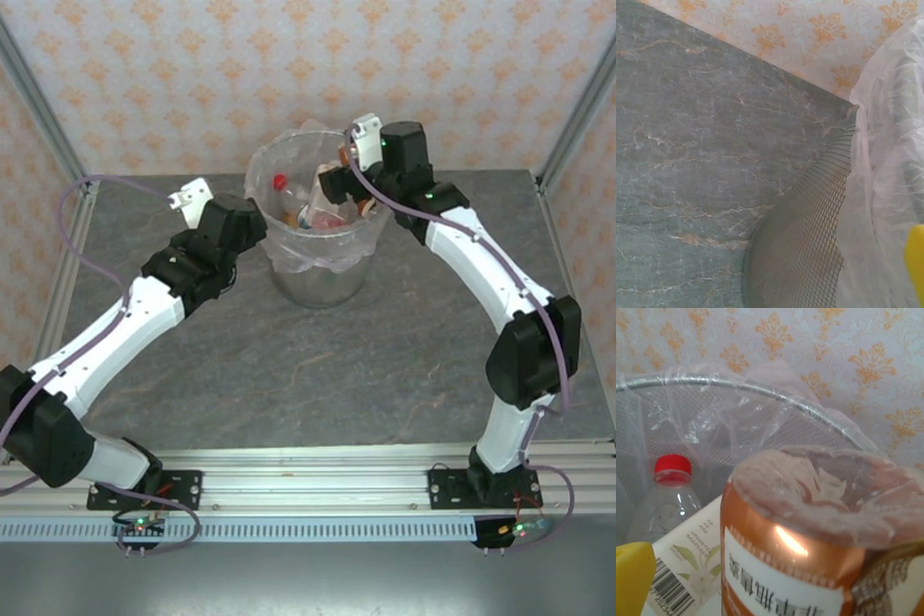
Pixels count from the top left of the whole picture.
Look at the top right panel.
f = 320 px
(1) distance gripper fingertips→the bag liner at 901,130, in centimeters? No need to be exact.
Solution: approximately 8 centimeters
